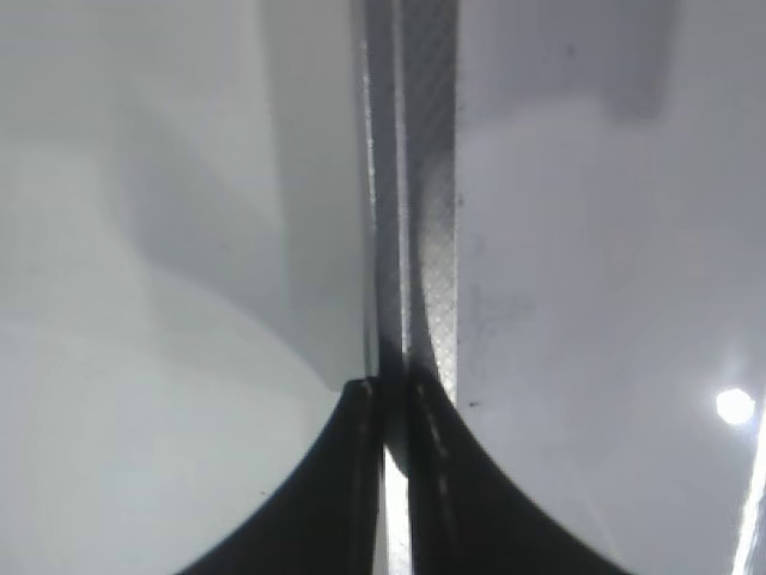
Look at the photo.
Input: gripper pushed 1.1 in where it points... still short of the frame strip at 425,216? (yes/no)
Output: No.
